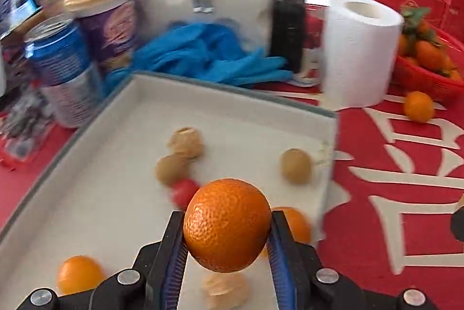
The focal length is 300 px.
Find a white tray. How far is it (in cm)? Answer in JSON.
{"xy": [101, 203], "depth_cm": 22.5}
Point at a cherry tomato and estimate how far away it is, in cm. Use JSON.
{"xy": [184, 190], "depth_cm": 20.8}
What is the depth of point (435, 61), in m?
0.266
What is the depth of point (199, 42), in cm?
29.6
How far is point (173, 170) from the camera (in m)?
0.220
